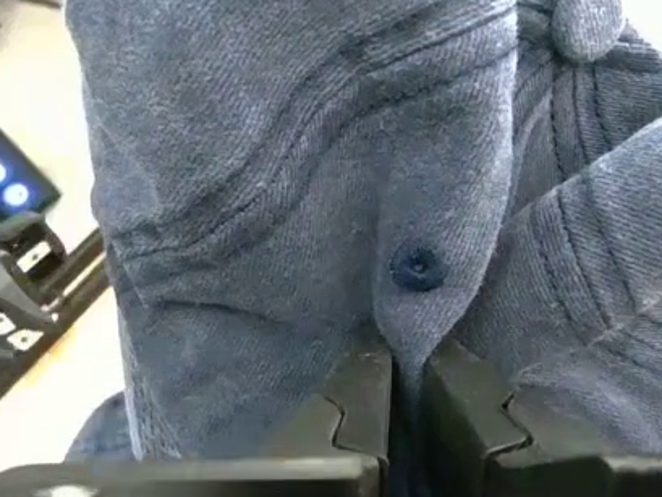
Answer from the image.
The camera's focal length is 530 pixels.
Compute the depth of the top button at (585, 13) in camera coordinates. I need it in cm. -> The top button at (585, 13) sits about 11.1 centimetres away.
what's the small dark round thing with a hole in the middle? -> a stitched eyelet
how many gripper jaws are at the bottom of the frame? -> There are two jaws.
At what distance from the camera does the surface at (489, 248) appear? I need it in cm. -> Close to 9.8 centimetres.
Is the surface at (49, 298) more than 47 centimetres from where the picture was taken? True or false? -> True.
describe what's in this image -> A close-up of crumpled, faded blue fabric with stitched seams, pinched by a dark gripper, with a pale surface and some black hardware off to the left.
